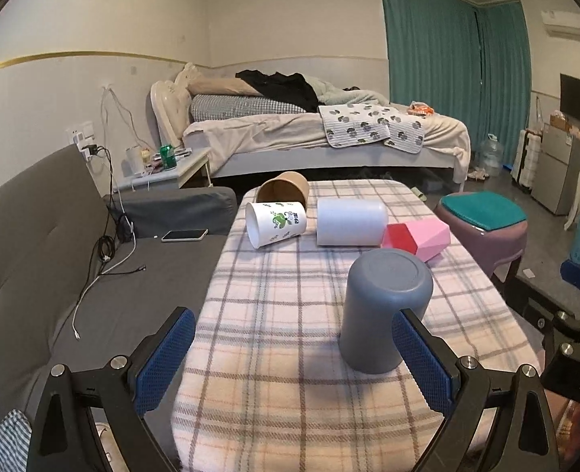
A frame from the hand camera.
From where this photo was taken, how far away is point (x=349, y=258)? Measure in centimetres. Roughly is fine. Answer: 35 centimetres
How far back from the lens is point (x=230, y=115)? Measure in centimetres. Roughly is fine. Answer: 148 centimetres
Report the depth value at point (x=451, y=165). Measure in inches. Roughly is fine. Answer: 56 inches
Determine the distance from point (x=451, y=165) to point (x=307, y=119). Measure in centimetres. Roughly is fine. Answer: 105 centimetres
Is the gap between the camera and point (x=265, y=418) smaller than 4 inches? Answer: No
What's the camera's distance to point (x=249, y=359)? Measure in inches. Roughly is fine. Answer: 9 inches
